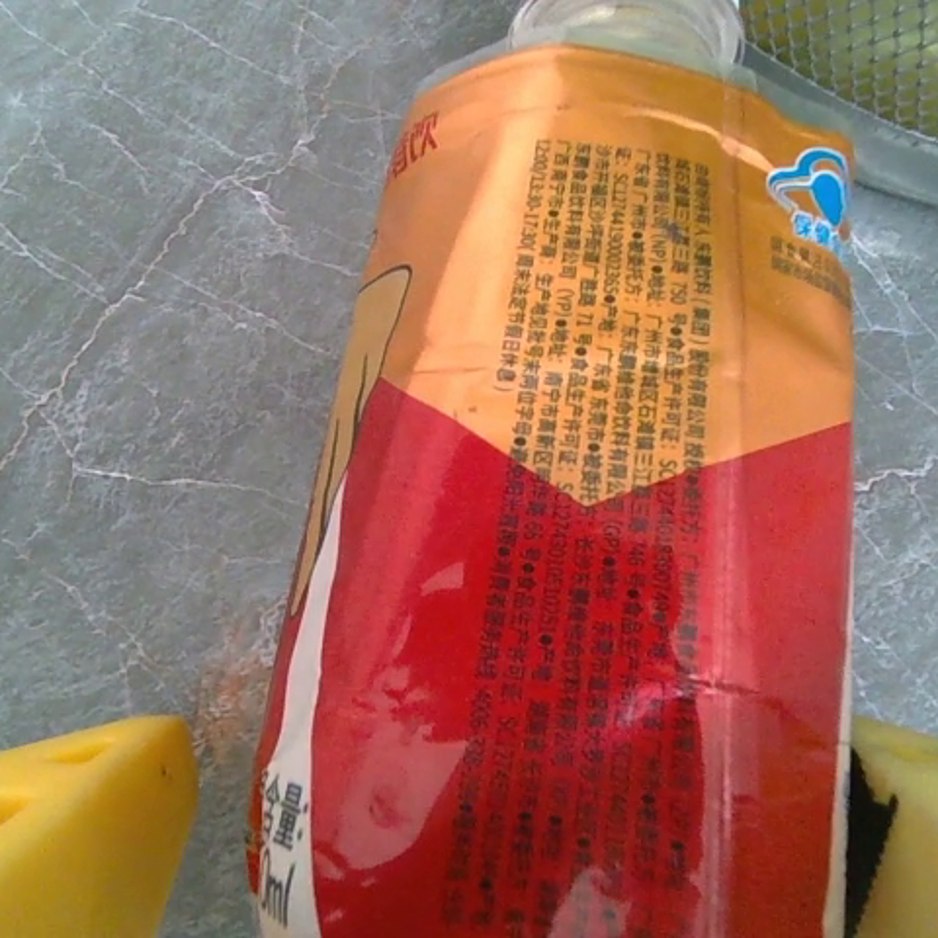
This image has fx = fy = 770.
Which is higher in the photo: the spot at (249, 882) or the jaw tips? the jaw tips
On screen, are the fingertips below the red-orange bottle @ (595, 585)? yes
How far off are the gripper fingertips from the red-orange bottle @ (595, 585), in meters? 0.040
